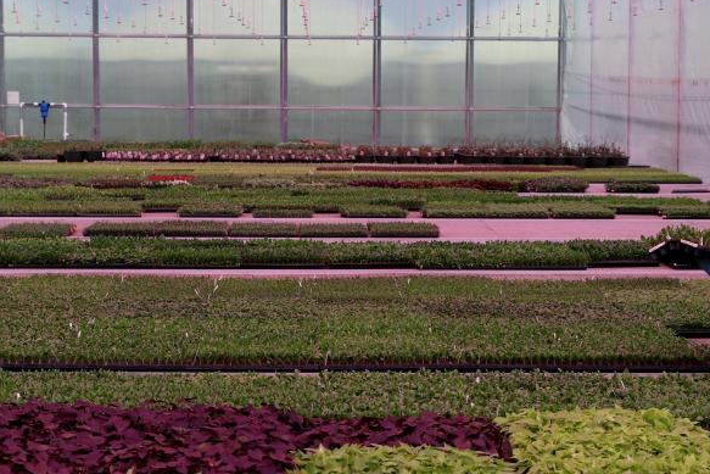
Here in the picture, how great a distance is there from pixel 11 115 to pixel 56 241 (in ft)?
100

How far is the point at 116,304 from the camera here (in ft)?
40.8

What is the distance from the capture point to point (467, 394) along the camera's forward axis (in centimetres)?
854

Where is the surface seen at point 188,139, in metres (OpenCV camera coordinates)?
(-5.52, -3.22, 43.88)

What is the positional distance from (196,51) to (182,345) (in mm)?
37190

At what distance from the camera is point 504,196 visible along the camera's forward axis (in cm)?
2540

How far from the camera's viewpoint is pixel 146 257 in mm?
15999

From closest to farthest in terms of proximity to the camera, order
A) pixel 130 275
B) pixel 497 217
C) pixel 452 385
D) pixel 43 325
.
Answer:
pixel 452 385 → pixel 43 325 → pixel 130 275 → pixel 497 217

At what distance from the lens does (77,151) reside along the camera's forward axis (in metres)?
36.8

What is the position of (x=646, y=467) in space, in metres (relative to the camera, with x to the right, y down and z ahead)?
(1.49, 1.18, 6.66)

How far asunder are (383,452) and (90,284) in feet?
24.9

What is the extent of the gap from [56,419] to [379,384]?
2313 mm

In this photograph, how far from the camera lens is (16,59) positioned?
45920 mm

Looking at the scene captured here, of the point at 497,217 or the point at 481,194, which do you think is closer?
the point at 497,217

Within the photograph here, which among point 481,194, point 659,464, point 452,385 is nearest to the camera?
point 659,464

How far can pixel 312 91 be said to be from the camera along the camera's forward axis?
4719 cm

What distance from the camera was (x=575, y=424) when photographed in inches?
298

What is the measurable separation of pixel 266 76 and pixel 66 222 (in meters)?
26.7

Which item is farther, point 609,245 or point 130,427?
point 609,245

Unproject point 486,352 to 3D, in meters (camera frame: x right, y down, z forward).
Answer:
(1.01, 0.89, 10.07)

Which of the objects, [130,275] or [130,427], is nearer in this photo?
[130,427]

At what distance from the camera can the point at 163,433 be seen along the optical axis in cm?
725

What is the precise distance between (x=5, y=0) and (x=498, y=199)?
26600 millimetres
